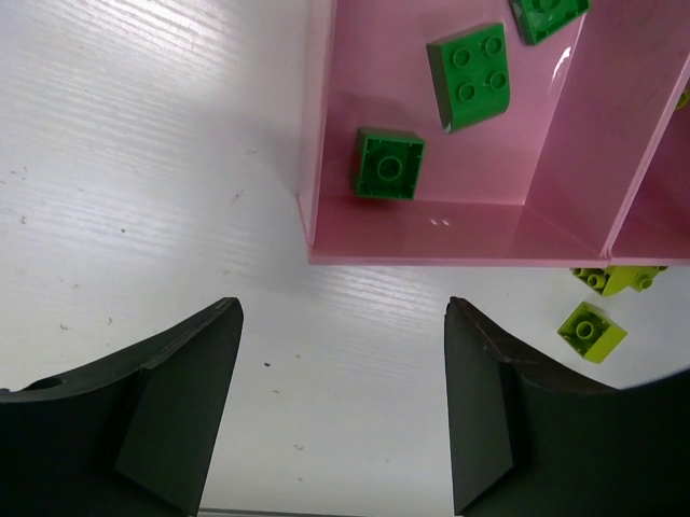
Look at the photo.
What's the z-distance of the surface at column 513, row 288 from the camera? 0.301 m
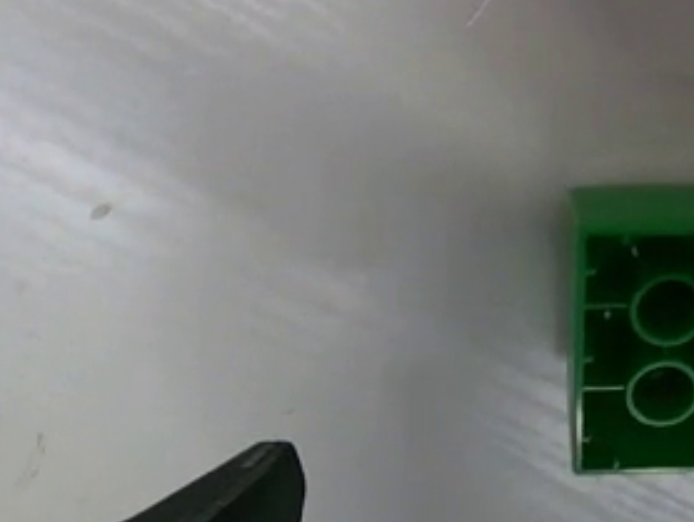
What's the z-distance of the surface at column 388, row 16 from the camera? 0.165 m
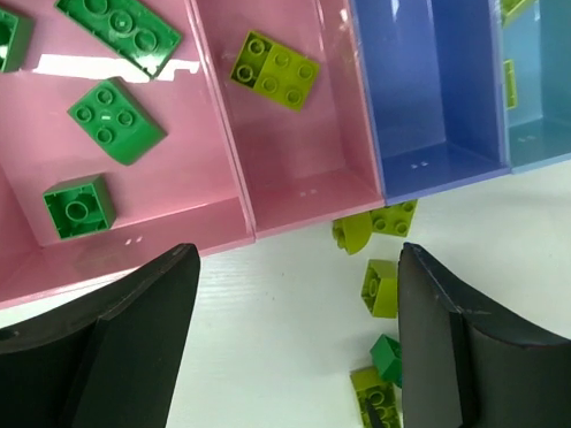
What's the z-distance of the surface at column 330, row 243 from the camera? 0.336 m
